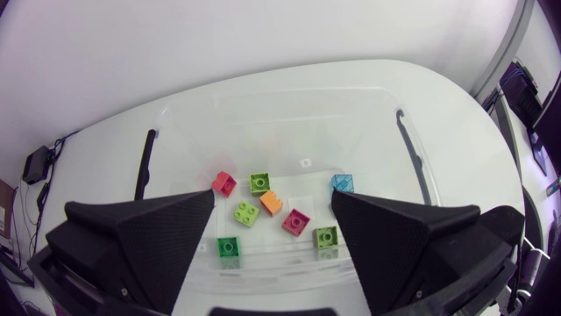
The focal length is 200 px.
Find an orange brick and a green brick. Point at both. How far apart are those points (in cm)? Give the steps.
Orange brick: pixel (272, 203), depth ≈ 28.6 cm
Green brick: pixel (246, 213), depth ≈ 28.9 cm
Gap in the image plane ≈ 4.3 cm
Depth gap = 28.9 − 28.6 = 0.3 cm
Straight-line distance = √(gap in the image plane² + depth gap²) = √(4.3² + 0.3²) = 4.3 cm
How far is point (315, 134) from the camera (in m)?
0.261
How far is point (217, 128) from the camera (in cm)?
24.2
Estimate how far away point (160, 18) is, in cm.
30.2
